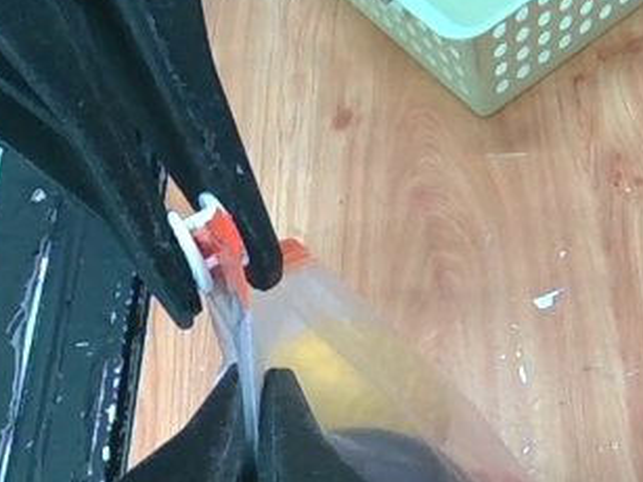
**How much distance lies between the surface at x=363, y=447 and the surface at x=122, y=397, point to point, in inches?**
Around 12.7 inches.

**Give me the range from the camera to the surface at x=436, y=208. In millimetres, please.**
Around 467 millimetres.

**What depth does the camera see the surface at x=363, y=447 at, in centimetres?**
Looks like 16.8 centimetres.

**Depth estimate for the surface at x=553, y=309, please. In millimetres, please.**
The surface at x=553, y=309 sits about 420 millimetres away.

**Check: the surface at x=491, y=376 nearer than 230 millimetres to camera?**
no

